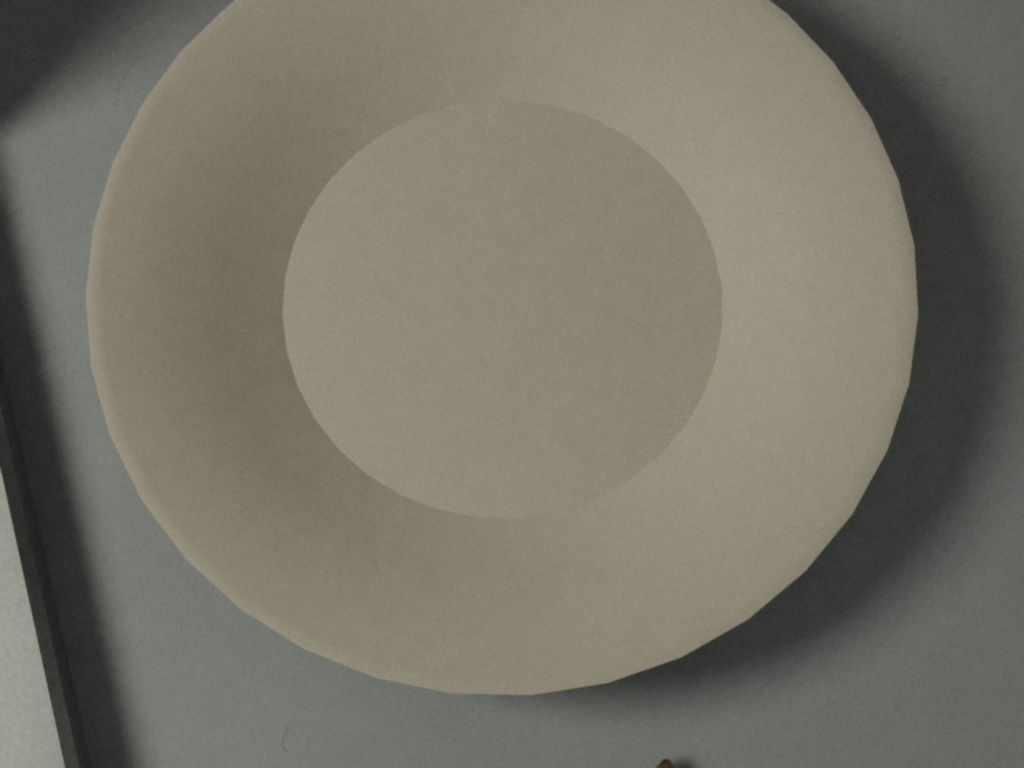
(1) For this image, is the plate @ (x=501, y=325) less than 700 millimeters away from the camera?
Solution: yes
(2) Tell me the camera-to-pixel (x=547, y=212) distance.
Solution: ~299 millimeters
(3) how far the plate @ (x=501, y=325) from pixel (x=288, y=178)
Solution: ~54 millimeters
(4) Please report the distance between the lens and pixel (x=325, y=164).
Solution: ~301 millimeters
